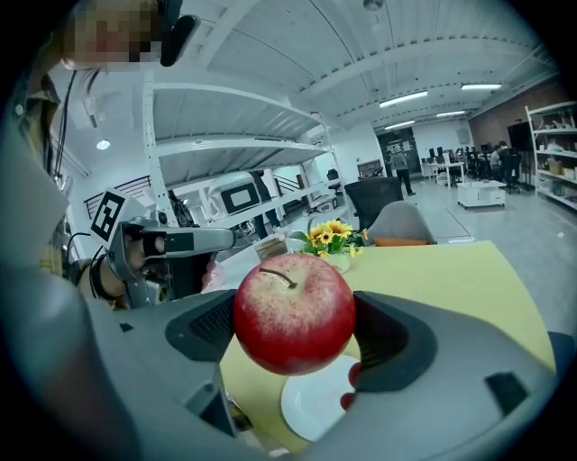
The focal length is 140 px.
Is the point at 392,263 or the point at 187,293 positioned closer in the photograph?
the point at 187,293

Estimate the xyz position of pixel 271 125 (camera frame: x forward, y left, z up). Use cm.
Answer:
(135.3, 23.9, 116.6)

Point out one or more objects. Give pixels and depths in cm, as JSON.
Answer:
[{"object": "red apple", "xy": [295, 311], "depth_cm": 6.2}]

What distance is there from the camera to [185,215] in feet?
5.376

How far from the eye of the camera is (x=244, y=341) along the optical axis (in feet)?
0.201

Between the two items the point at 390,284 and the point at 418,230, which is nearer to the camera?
the point at 390,284

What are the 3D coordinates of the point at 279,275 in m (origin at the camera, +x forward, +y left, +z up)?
(0.078, 0.008, -0.030)

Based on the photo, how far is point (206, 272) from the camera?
16.1cm

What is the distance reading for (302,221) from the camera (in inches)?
68.72

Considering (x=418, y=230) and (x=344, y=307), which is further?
(x=418, y=230)

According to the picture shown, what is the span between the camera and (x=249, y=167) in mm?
1395

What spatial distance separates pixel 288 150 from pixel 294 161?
0.674 meters

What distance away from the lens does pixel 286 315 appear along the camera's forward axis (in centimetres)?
6.1

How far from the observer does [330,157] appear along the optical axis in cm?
510.2

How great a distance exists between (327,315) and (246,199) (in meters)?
0.861

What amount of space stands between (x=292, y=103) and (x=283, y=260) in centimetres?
311.5

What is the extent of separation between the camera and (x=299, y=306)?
0.208 ft

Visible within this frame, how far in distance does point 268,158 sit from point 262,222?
1.033m
